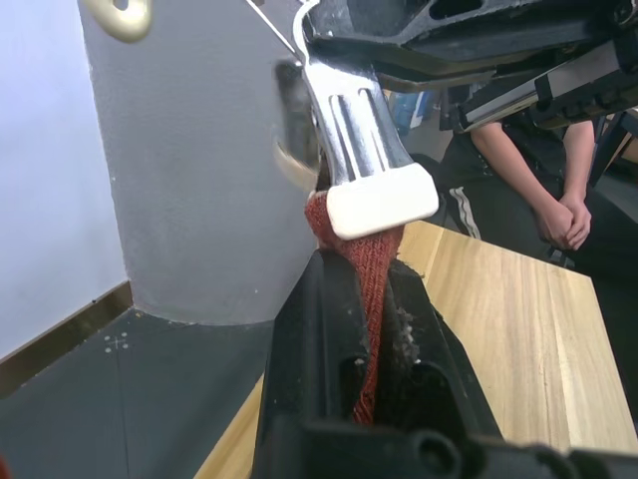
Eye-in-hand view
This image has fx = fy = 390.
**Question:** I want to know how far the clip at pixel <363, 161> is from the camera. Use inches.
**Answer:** 3.0 in

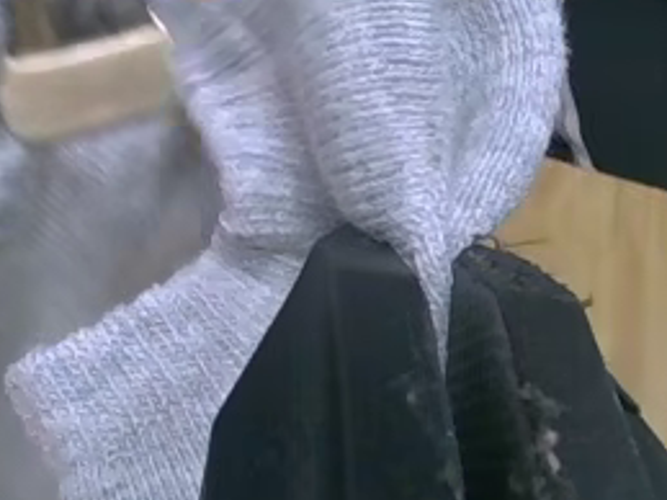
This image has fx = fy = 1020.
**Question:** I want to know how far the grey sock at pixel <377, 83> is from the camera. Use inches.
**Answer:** 3.5 in

